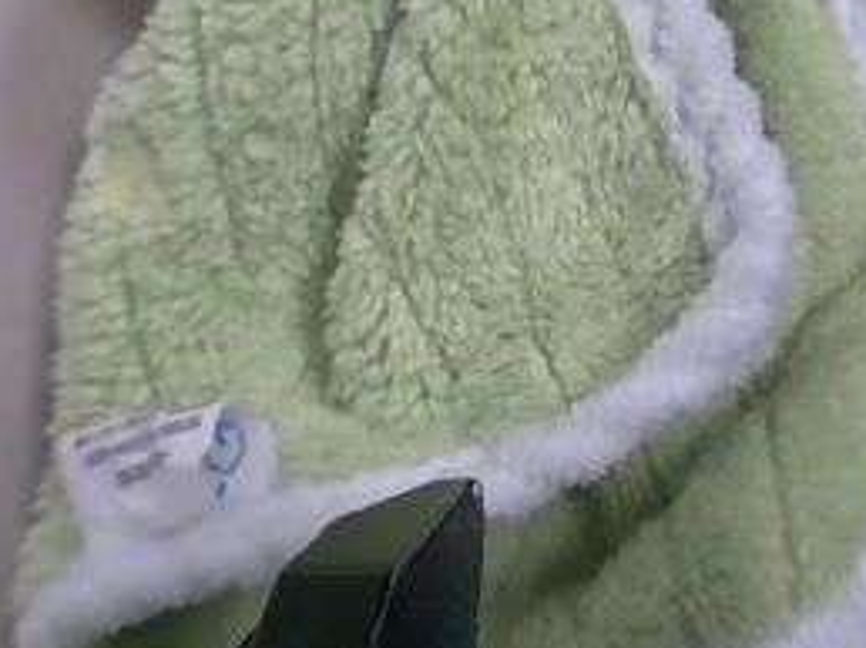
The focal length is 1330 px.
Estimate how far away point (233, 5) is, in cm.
13.9
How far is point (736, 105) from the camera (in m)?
0.146
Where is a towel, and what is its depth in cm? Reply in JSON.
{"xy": [515, 152], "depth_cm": 14.1}
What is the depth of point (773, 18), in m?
0.163
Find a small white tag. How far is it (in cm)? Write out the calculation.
Pixel: (149, 471)
Opposite edges: (68, 490), (273, 455)
Span in the image = √((273 - 68)² + (490 - 455)²) = 208 px
Physical span ≈ 2.1 cm
Distance from the camera = focal length · physical span / span in the image = 1330 · 2.1 / 208 = 13.4 cm
